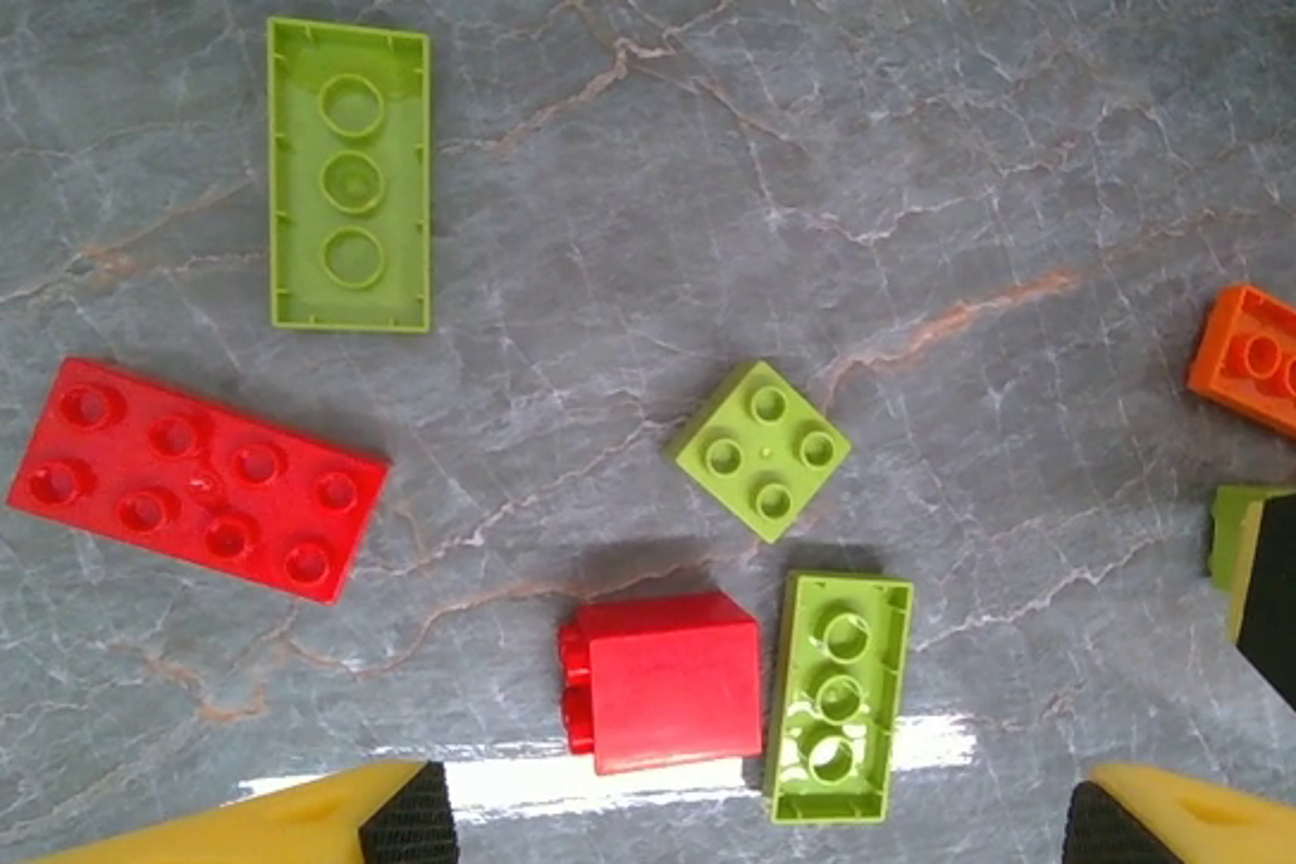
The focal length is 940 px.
How big is the lime-green plastic lego brick at (347,99) along its longest side? In millimeters, please. Digits only.
63
Check whether the width of the lime-green plastic lego brick at (347,99) is under 60 mm.
Yes.
Which is nearer to the camera, would you say: the glossy orange brick at (1270,361) or the lime-green plastic lego brick at (347,99)?
lime-green plastic lego brick
